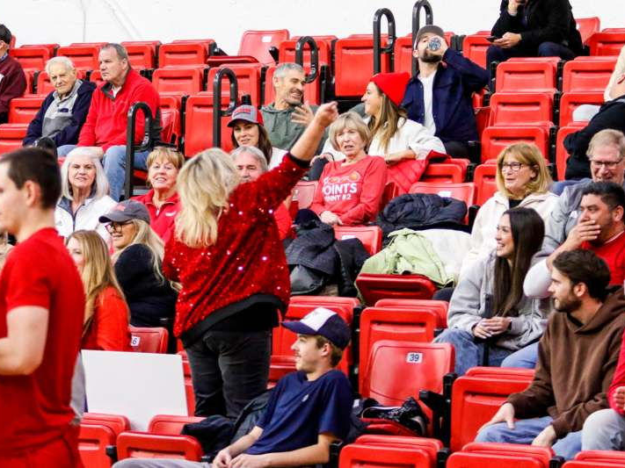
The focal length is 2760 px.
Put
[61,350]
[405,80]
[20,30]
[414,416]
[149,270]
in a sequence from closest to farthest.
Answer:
[61,350] < [414,416] < [149,270] < [405,80] < [20,30]

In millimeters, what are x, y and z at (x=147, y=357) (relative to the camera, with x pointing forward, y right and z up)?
(10621, -635, -476)

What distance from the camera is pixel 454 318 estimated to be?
37.0 feet

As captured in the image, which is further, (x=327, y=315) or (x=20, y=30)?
(x=20, y=30)

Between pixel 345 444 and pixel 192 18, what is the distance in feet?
46.8

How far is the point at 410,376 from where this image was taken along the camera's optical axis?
1097cm

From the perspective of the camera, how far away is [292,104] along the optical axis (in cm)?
1627

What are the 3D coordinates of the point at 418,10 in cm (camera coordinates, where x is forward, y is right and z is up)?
(1786, 69, 144)

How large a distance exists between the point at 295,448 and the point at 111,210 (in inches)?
139

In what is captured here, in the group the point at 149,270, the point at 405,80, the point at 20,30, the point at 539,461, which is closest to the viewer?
the point at 539,461

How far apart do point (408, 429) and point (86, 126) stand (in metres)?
7.46

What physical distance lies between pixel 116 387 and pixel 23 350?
15.0 feet

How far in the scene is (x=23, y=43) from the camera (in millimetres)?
24734

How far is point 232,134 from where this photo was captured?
53.9ft

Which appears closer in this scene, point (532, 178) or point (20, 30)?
point (532, 178)

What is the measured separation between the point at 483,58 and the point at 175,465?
30.4ft

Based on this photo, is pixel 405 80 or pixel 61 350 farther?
pixel 405 80

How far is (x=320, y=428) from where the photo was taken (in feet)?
31.5

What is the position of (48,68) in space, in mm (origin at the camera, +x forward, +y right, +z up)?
(18135, -1730, 1084)

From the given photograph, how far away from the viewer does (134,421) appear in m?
11.0

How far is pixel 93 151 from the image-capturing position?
1613 cm

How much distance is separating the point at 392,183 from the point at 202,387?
4.72 m

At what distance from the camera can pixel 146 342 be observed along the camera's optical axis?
11.8 metres
